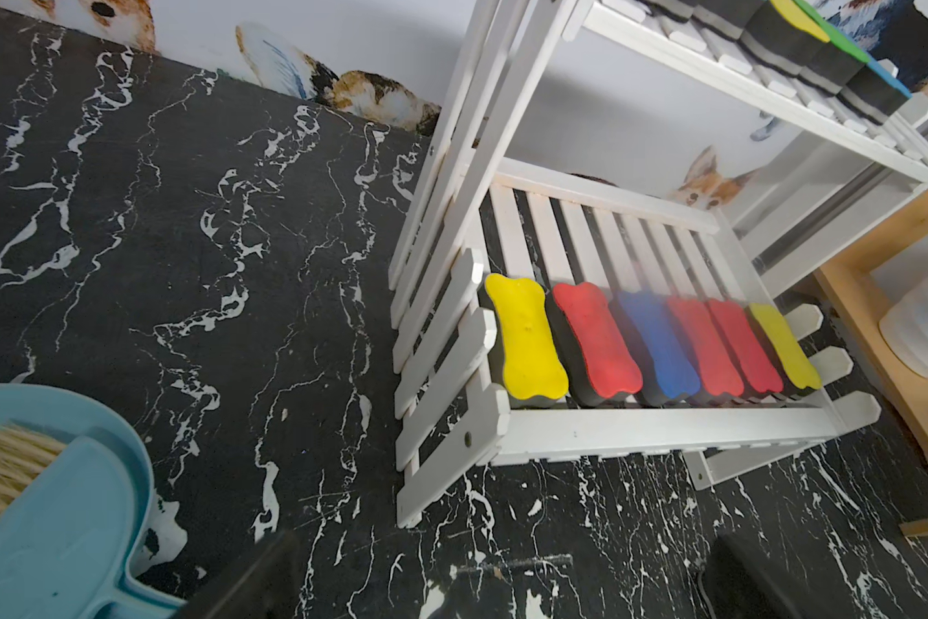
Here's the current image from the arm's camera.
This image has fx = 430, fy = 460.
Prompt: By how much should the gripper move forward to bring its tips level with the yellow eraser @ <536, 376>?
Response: 11.8 cm more.

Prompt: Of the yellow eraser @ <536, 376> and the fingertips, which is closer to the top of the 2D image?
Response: The yellow eraser @ <536, 376> is closer to the top edge than the fingertips.

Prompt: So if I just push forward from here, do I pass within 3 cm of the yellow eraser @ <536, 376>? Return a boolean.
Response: False

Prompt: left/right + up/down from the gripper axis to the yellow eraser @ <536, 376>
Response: The gripper should go 1.4 cm right and 3.8 cm down.

